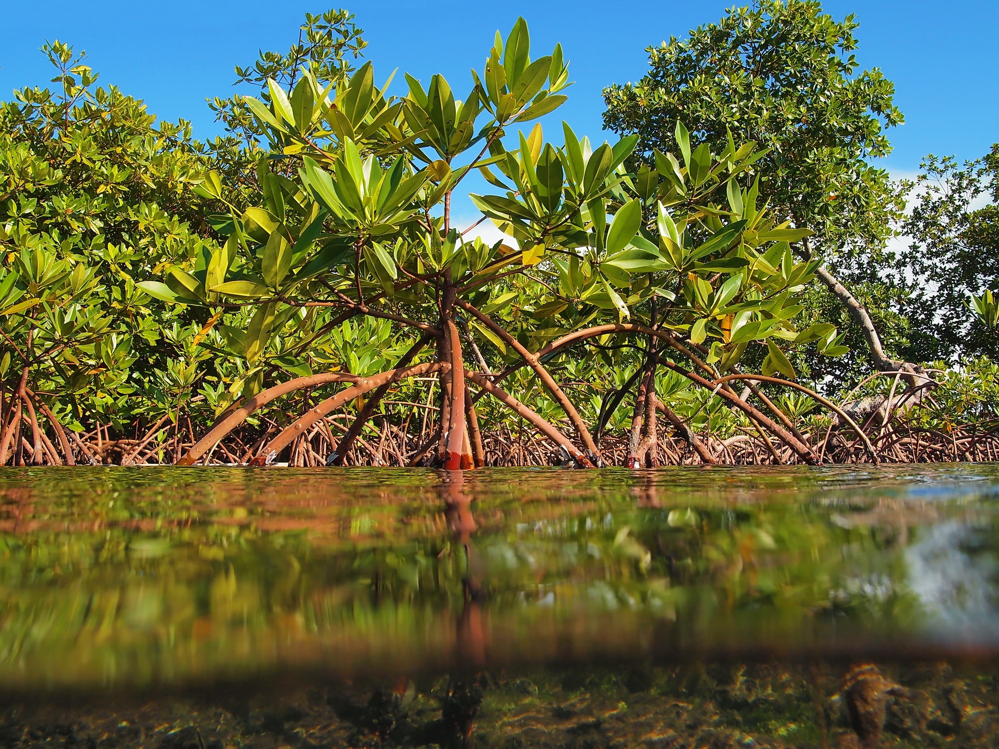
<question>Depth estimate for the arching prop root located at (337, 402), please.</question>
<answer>1.43 metres</answer>
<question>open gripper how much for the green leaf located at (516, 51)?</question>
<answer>0.04 metres</answer>
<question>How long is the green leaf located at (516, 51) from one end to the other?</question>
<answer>0.10 metres</answer>
